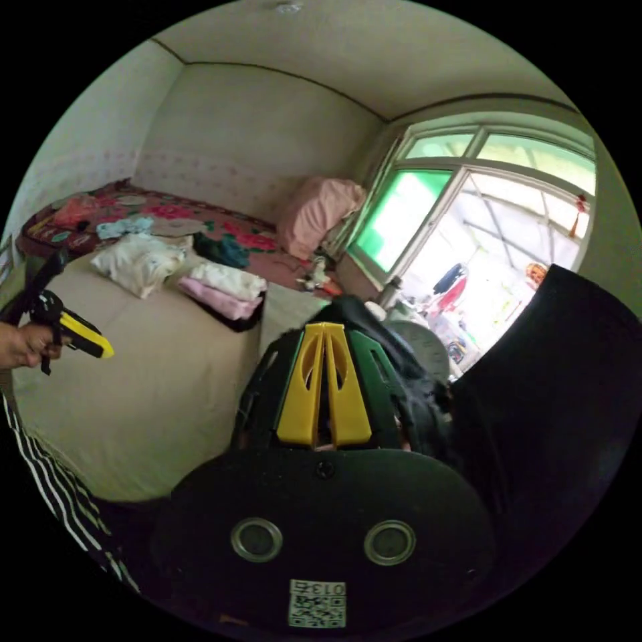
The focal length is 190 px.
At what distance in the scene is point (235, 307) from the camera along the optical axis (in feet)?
2.431

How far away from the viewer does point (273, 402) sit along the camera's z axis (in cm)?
7.0

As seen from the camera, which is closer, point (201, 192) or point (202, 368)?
point (202, 368)

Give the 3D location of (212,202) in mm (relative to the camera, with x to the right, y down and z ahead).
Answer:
(-1718, -1934, 2277)

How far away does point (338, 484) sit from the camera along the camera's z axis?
0.041 metres

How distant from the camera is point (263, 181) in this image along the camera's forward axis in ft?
7.483

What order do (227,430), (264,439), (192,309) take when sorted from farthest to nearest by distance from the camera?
(192,309) > (227,430) > (264,439)

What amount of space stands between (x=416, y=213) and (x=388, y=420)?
1.909 metres

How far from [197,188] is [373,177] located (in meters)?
2.566

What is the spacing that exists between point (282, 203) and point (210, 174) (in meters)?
1.256

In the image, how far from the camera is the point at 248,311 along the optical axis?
0.783m

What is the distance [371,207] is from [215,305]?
205.2cm

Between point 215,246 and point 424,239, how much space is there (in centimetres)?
153.7

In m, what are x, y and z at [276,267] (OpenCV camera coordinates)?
(-0.390, -0.508, 1.533)

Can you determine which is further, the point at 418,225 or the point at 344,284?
the point at 344,284

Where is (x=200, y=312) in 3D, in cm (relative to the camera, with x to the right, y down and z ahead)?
(-49.9, -5.9, 68.3)

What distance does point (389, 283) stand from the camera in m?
1.116

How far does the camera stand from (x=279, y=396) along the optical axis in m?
0.073

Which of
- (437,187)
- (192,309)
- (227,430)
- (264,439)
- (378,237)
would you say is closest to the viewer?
(264,439)

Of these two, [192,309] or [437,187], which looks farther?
[437,187]

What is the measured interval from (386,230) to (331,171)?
1.518m

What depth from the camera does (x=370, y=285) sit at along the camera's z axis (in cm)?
154.1

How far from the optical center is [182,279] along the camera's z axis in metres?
0.658
